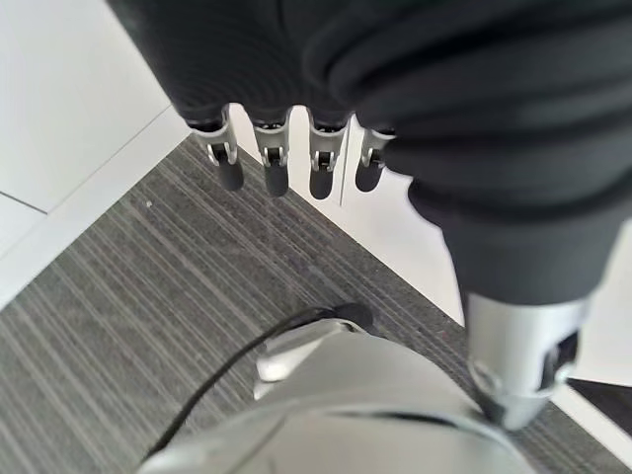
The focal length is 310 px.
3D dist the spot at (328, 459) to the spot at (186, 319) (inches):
23.2
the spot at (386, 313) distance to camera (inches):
23.4
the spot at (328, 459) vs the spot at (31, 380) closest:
spot at (328, 459)
